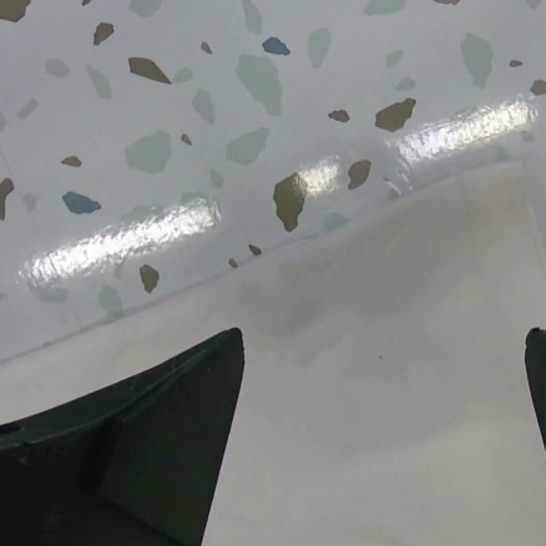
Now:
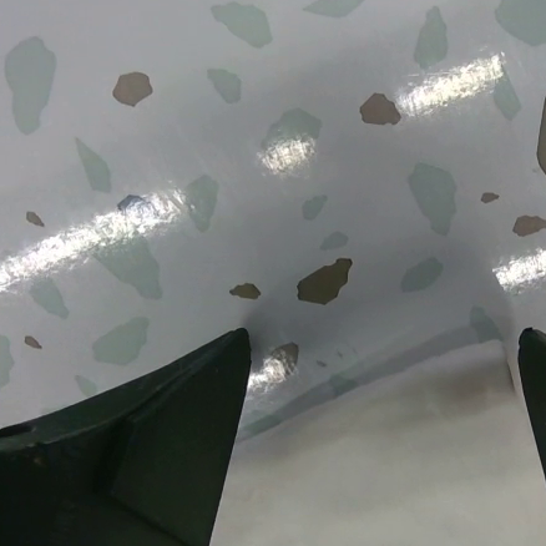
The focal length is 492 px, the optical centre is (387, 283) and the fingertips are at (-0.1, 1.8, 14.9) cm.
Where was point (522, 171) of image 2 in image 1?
[540, 47]
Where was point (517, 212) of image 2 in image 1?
[535, 77]
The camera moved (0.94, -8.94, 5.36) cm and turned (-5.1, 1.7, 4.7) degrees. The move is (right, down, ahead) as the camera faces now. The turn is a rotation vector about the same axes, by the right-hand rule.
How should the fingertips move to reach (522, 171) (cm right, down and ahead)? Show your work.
Same point in image 1: (540, 47)
Lens distortion: small
Without the rotation = (540, 47) rotated by (5.1, -1.7, -4.7) degrees = (509, -19)
Parallax in y = -19 − 171 = -190 px
Pixels from centre = -19 − 283 = -302 px
Depth = (focal length × move down − pixels from centre × move ahead) / parallax = (492 × (-8.94) − (-302) × 5.36) / (-190) = (-4398.48 − (-1618.72)) / (-190) = -2779.76 / (-190) = 14.6 cm
Right of the camera = (x − centre x) × depth / focal length = (522 − 387) × 14.6 / 492 = 4.0 cm
Down from the camera = (y − centre y) × depth / focal length = (171 − 283) × 14.6 / 492 = -3.3 cm
Offset = (right, down, depth) − fingertips = (4.0, -3.3, 14.6) − (-0.1, 1.8, 14.9) = (4.1, -5.1, -0.3) cm
Would the fingertips close on that exact spot? no
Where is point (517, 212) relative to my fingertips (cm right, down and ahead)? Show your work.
Same point in image 1: (535, 77)
Lens distortion: small
Without the rotation = (535, 77) rotated by (5.1, -1.7, -4.7) degrees = (506, 14)
Parallax in y = 14 − 212 = -198 px
Pixels from centre = 14 − 283 = -269 px
Depth = (focal length × move down − pixels from centre × move ahead) / parallax = (492 × (-8.94) − (-269) × 5.36) / (-198) = (-4398.48 − (-1441.84)) / (-198) = -2956.64 / (-198) = 14.9 cm
Right of the camera = (x − centre x) × depth / focal length = (517 − 387) × 14.9 / 492 = 3.9 cm
Down from the camera = (y − centre y) × depth / focal length = (212 − 283) × 14.9 / 492 = -2.2 cm
Offset = (right, down, depth) − fingertips = (3.9, -2.2, 14.9) − (-0.1, 1.8, 14.9) = (4.0, -4.0, 0.0) cm
Would the fingertips close on that exact spot? no
